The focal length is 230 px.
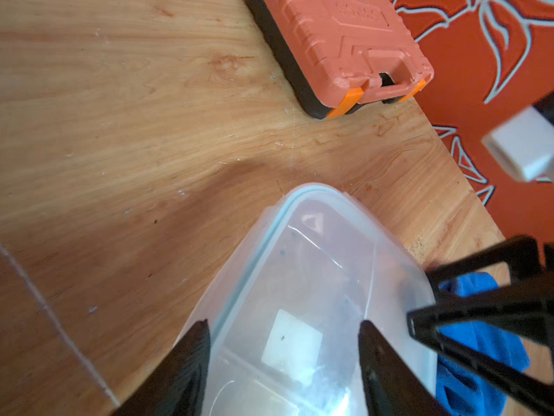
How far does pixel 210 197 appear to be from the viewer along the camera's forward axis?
0.611 ft

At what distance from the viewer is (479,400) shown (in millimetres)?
194

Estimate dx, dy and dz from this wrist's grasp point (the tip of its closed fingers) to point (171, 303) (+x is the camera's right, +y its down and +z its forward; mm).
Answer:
(-69, 9, 55)

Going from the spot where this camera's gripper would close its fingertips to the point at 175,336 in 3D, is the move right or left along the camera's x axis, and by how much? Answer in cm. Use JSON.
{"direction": "left", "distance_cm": 6.5}

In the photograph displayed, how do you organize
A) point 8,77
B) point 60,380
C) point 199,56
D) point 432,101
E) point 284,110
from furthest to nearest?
point 432,101
point 284,110
point 199,56
point 8,77
point 60,380

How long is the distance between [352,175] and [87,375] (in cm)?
26.9

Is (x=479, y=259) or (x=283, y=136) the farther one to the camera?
(x=283, y=136)

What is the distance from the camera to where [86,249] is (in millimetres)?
141

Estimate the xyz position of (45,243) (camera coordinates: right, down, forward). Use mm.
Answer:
(-130, 18, 133)

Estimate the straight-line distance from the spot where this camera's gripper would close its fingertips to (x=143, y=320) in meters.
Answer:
0.095

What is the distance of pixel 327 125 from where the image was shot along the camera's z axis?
28.6 cm

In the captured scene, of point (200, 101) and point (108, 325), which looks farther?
point (200, 101)

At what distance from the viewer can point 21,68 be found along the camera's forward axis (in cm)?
15.5

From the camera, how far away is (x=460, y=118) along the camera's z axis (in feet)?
1.523

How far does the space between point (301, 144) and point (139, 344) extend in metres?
0.210

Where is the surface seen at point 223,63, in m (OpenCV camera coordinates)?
(-0.056, -0.141, 0.239)

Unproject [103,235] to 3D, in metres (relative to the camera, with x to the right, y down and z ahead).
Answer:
(-0.107, 0.016, 0.147)

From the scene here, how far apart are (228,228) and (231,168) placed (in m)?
0.051

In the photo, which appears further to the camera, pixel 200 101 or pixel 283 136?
pixel 283 136

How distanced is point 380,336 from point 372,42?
33.0 centimetres

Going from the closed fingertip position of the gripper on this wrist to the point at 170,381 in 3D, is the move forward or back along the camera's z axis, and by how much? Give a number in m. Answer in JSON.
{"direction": "back", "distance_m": 0.029}

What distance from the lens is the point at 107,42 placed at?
188 millimetres

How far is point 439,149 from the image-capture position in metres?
0.413

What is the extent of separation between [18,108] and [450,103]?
2.052 ft

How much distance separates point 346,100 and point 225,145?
0.473 ft

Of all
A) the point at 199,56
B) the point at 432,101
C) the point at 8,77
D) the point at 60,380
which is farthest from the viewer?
the point at 432,101

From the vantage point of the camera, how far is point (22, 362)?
117 millimetres
